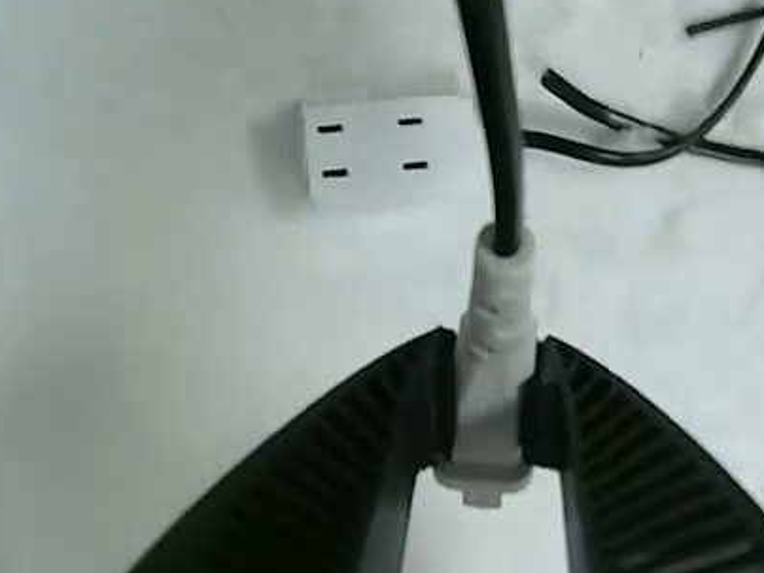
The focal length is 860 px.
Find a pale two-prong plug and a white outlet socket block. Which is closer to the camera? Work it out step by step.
Pale two-prong plug: pixel (492, 365), depth ≈ 12.5 cm
White outlet socket block: pixel (386, 148), depth ≈ 24.0 cm
Comparison: 12.5 < 24.0
Closer to the camera: pale two-prong plug
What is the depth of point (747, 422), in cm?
25.2
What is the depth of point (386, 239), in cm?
25.0
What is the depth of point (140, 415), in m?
0.24
